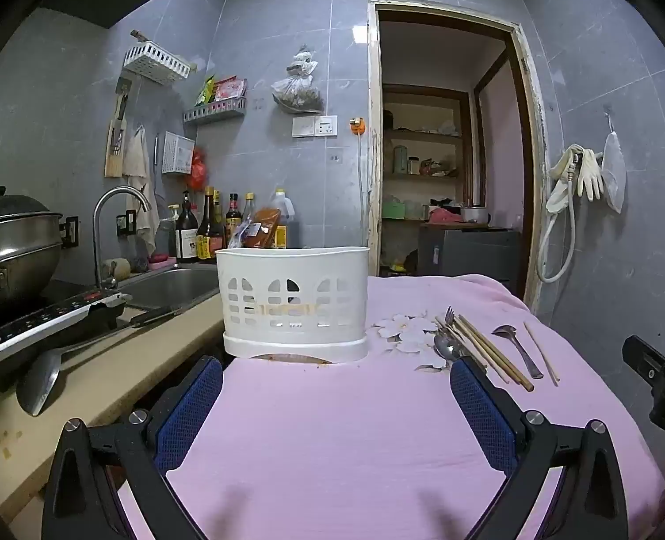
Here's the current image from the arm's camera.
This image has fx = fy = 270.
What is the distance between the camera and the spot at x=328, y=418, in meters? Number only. 0.210
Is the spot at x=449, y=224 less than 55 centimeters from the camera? No
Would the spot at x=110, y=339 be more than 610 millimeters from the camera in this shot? No
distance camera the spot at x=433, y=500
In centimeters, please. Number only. 11.9
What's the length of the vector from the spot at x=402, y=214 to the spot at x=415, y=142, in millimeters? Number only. 712
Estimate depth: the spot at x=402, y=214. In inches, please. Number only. 81.7
